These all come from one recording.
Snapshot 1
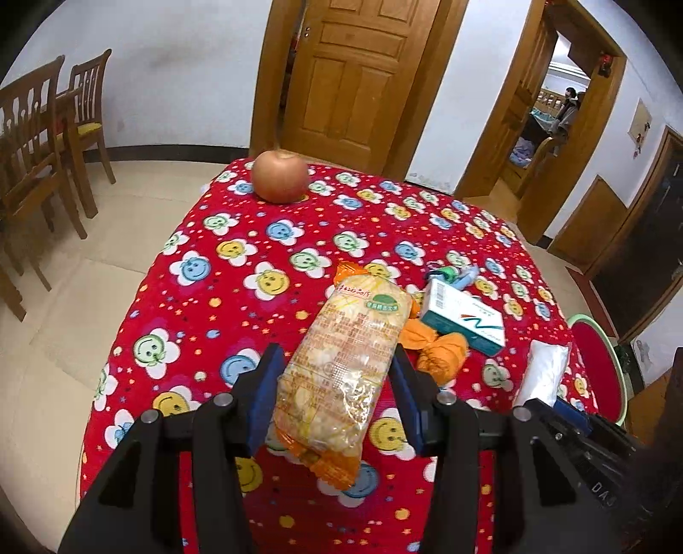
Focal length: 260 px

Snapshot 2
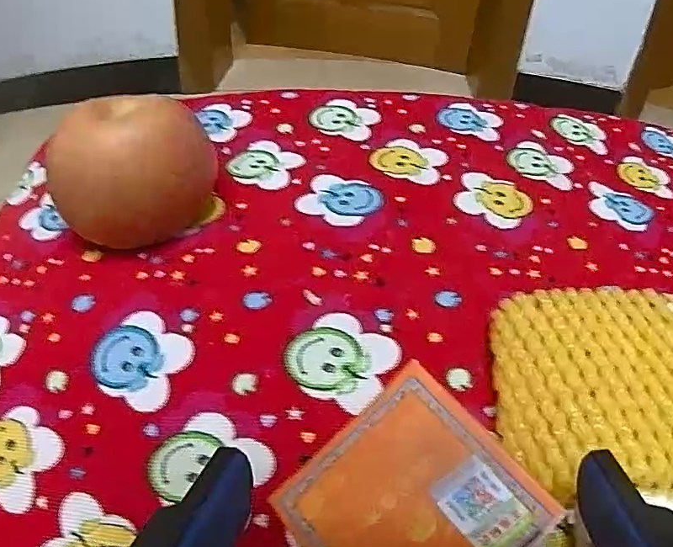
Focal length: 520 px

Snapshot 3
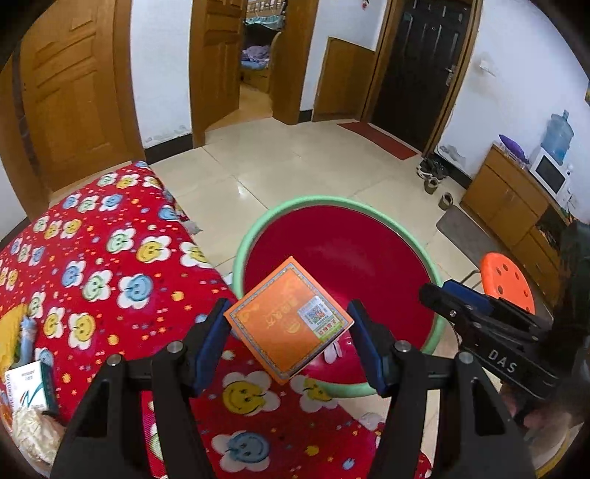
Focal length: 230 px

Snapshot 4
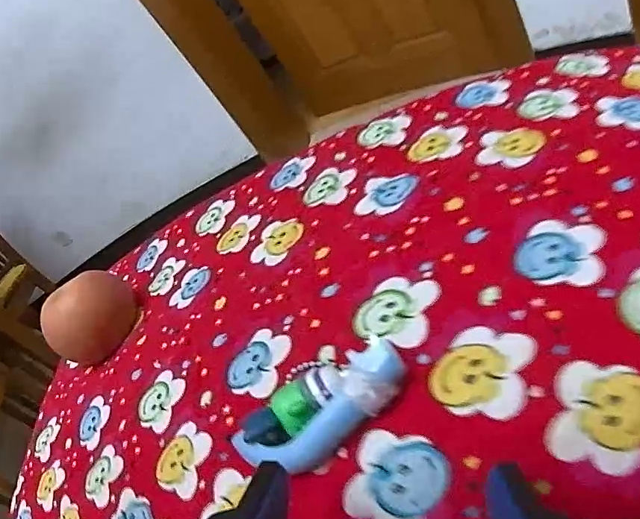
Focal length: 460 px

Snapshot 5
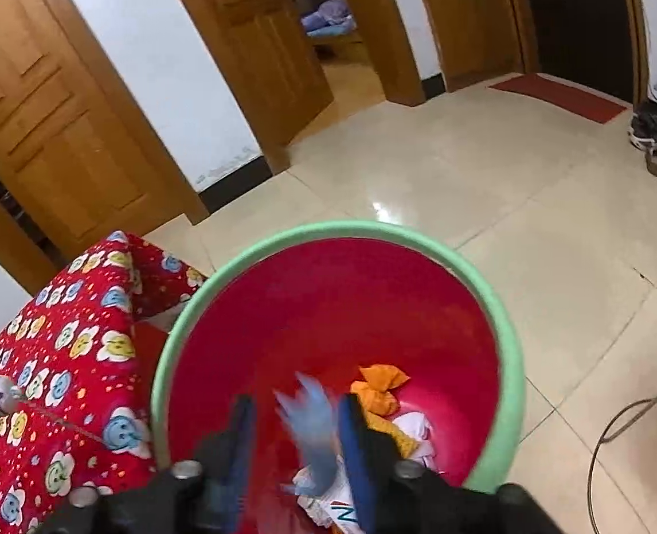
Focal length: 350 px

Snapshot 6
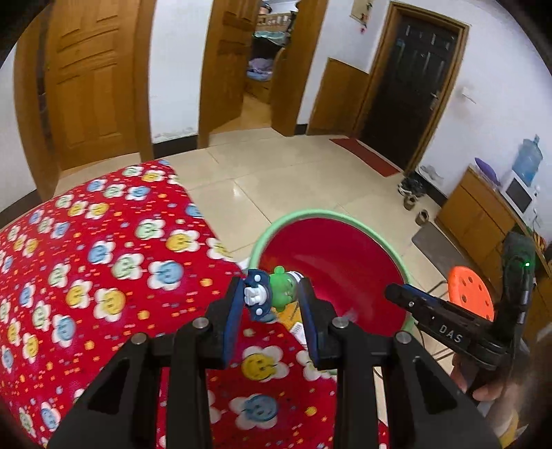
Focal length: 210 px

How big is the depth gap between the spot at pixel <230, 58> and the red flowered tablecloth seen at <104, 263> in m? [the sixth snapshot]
Close to 1.241 m.
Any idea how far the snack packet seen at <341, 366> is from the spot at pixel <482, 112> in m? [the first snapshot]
It comes to 1.648 m.
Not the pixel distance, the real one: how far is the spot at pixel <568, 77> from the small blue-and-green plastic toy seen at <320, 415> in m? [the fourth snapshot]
About 0.258 m.
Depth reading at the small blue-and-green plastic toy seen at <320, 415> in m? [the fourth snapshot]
It's roughly 0.152 m from the lens.
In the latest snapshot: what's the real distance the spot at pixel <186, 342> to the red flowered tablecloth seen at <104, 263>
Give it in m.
~0.205 m
